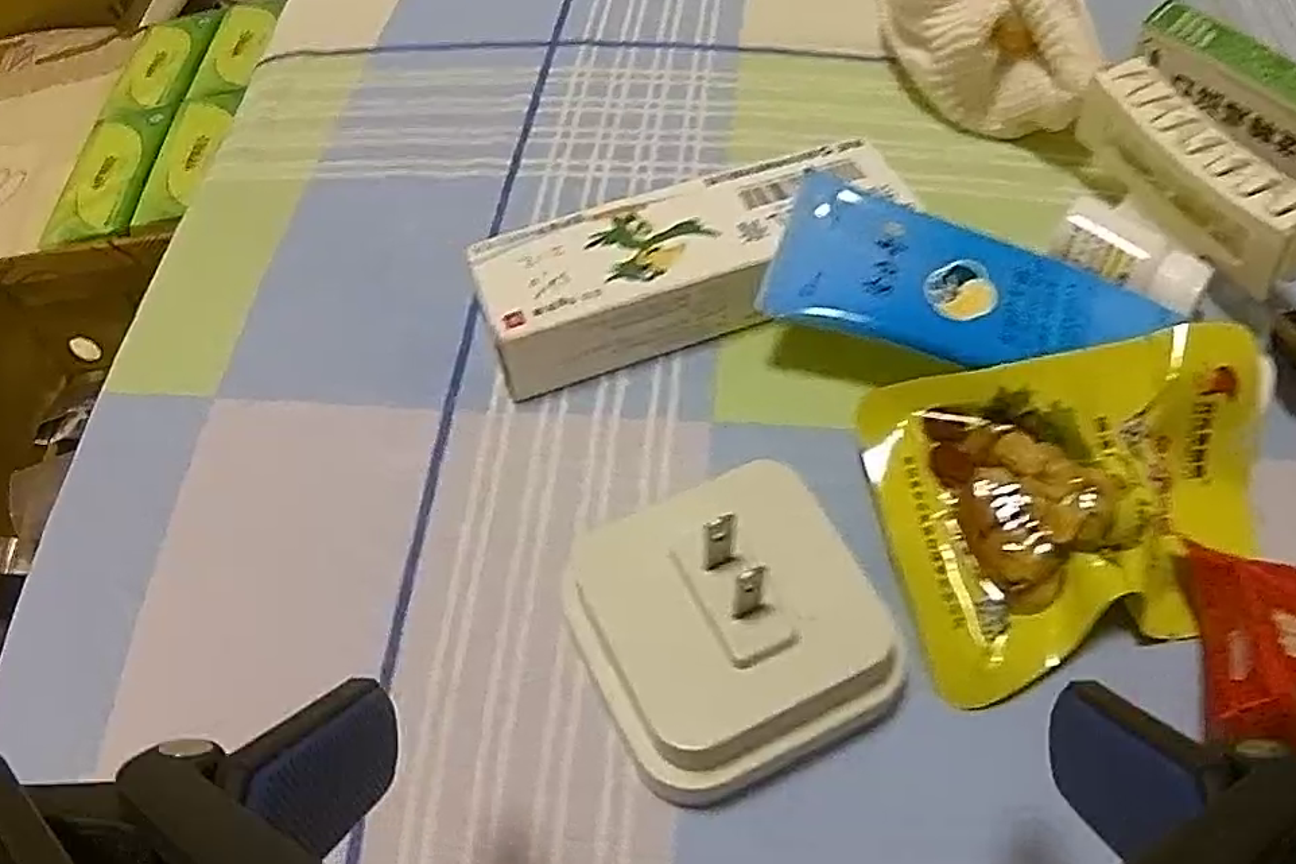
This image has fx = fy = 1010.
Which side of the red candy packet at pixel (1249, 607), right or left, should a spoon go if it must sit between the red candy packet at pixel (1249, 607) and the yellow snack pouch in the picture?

Left.

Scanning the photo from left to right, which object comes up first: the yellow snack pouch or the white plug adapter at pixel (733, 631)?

The white plug adapter.

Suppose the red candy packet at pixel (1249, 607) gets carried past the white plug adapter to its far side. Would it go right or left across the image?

Left.

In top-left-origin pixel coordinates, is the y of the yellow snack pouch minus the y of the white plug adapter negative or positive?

Negative.

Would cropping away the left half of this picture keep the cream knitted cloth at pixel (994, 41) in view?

Yes.

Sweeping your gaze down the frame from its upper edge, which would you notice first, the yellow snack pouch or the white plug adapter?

The yellow snack pouch.

